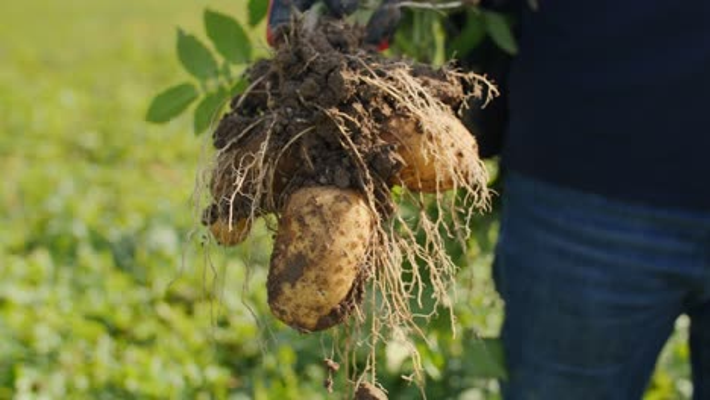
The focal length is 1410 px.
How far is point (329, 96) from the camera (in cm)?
87.9
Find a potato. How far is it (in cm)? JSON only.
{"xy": [319, 258], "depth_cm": 86.0}
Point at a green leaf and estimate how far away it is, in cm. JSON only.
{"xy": [228, 37], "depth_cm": 104.3}
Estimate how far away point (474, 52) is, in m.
1.146
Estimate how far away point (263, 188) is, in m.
0.914
